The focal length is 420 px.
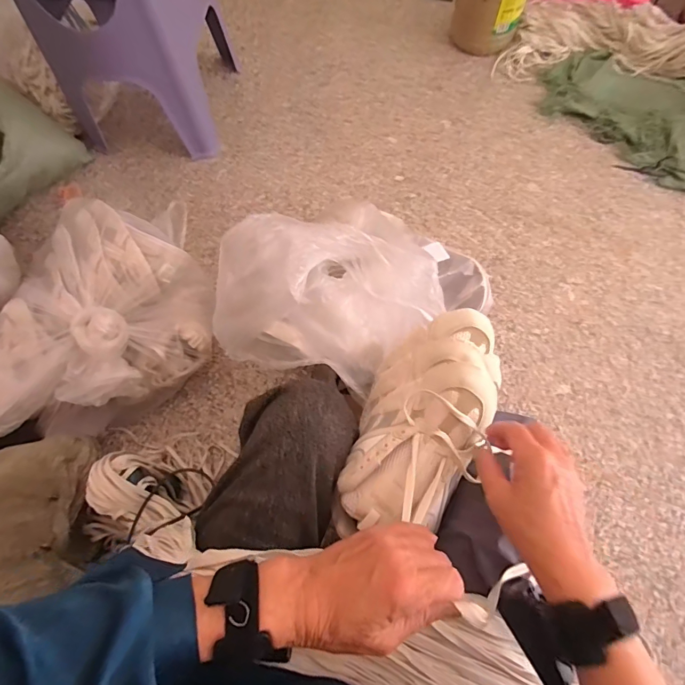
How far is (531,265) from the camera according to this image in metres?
1.021

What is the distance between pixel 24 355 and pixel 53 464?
0.184 metres

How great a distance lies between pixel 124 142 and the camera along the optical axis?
1137mm

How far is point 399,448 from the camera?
0.418m

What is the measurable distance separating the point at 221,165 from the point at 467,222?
660 mm

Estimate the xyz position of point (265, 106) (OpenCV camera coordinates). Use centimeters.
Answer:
(-21.7, -66.8, 117.8)

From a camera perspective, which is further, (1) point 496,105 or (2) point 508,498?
(1) point 496,105

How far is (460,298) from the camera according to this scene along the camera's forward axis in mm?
871

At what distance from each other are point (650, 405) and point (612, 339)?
6.32 inches

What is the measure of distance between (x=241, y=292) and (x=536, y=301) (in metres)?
0.708

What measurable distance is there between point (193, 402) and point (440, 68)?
1195mm

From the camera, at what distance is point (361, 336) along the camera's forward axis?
551 mm

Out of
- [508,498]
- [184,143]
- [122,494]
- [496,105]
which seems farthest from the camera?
[496,105]

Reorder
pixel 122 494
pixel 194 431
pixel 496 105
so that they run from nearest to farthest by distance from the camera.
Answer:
pixel 122 494 < pixel 194 431 < pixel 496 105

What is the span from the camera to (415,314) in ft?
2.001

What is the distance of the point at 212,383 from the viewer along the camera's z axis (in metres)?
0.903

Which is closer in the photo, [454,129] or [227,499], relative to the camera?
[227,499]

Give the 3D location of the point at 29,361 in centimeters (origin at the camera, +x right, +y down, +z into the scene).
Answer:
(-51.2, 3.1, 67.9)

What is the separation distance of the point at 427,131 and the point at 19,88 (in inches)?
38.96

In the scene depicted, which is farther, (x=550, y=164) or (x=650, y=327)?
(x=550, y=164)

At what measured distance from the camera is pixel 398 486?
0.407 m

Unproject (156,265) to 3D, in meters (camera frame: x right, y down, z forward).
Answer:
(-0.341, -0.140, 0.761)

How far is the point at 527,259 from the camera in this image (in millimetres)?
1028
